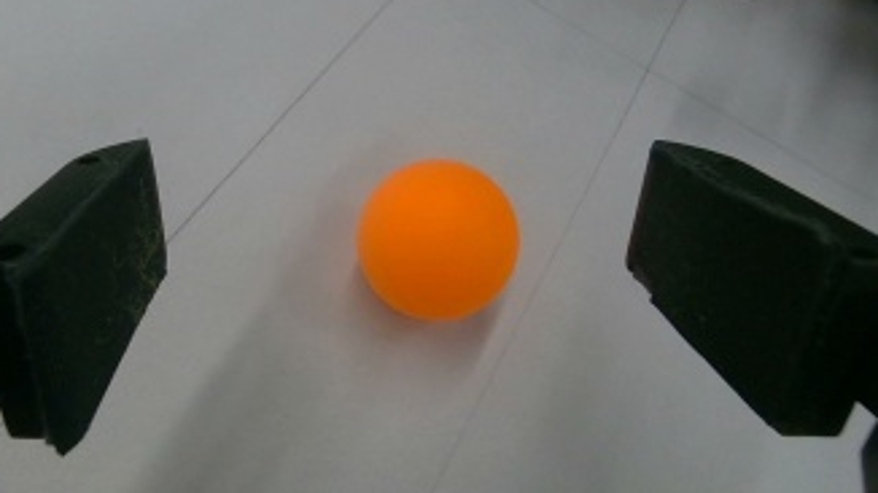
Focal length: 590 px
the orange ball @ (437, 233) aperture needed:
3.8 centimetres
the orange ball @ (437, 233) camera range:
13.1 centimetres
